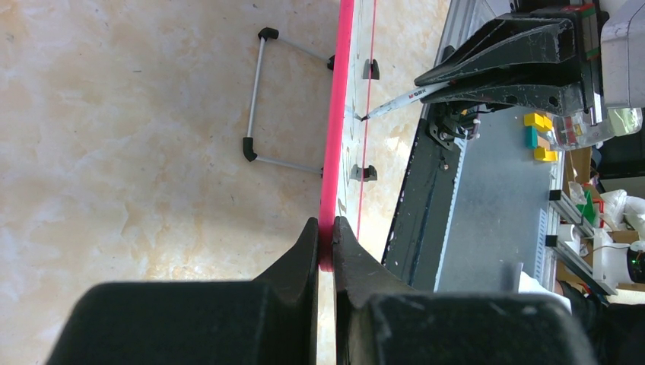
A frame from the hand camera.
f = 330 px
camera distance: the point at column 36, row 243 less than the point at column 122, row 101? True or false?
true

Out of the point at column 534, row 119 and the point at column 75, row 162, which is closer in?
the point at column 75, row 162

How far does the camera sit from the point at column 303, row 142?
approximately 39.7 cm

Compute the depth of the point at column 265, row 84 in camera coordinates.
approximately 37.3 cm

What distance separates the point at column 554, row 170 from the camera?
approximately 88.9 cm

What's the spatial distance between the point at column 534, row 119 and the point at column 122, row 101?
approximately 85.0 cm

I want to know how far the point at column 36, row 243 is from the point at column 303, row 142.
approximately 26.0 cm

